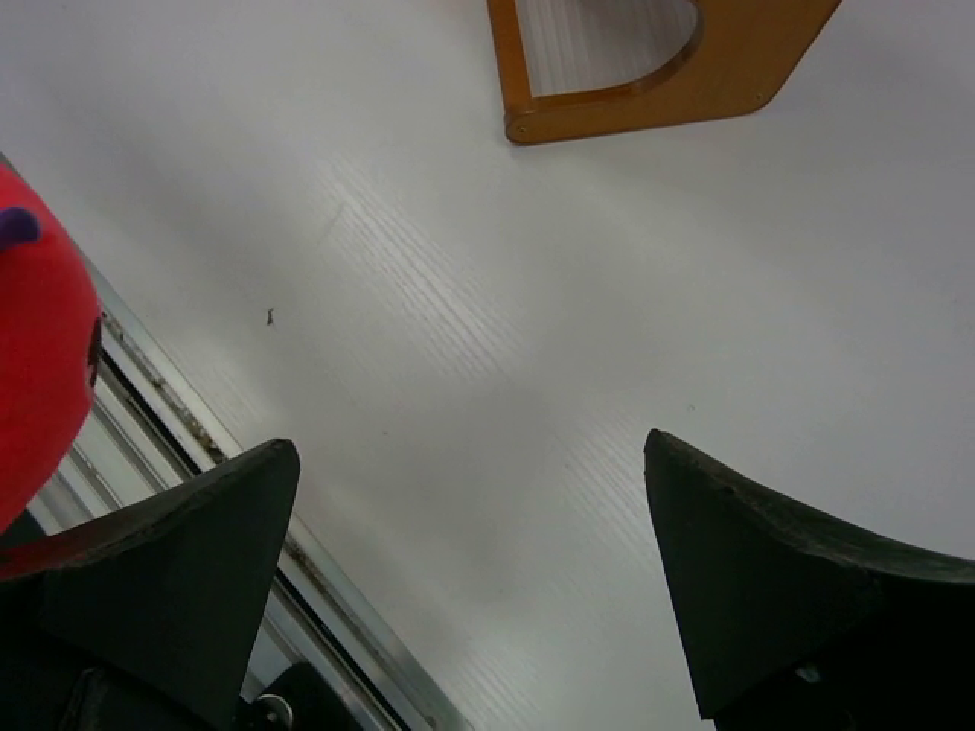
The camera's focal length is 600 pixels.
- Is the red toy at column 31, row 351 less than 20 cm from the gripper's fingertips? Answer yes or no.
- yes
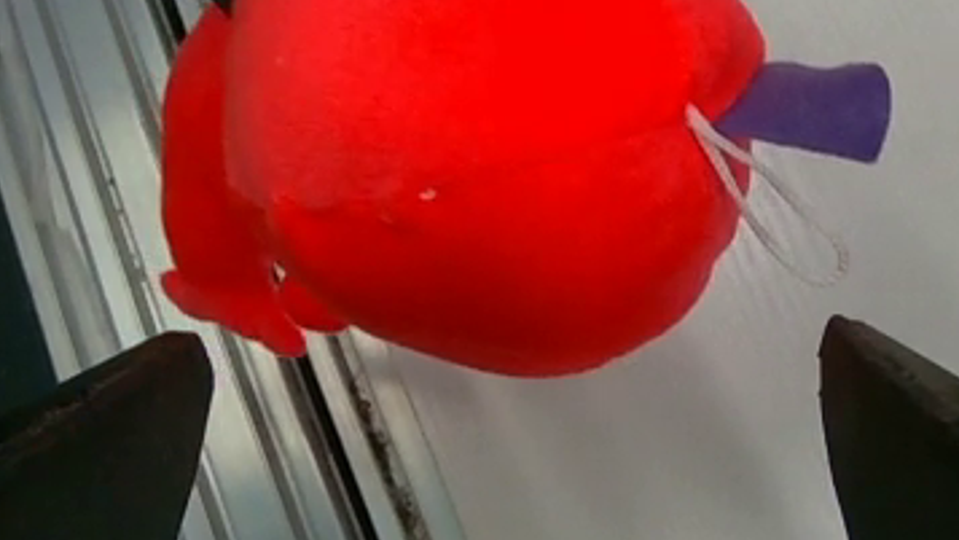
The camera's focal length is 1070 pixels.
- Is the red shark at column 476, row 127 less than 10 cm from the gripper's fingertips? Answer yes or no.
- yes
